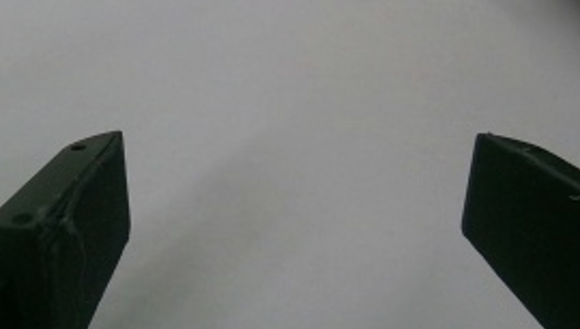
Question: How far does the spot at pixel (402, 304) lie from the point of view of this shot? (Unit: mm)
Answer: It's about 167 mm away.

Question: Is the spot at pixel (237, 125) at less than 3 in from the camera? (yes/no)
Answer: No

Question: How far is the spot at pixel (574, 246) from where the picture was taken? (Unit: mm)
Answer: 79 mm or so.

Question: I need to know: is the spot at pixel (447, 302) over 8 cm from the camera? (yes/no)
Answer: Yes

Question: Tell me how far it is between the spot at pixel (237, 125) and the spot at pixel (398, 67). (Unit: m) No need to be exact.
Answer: It comes to 0.10 m.

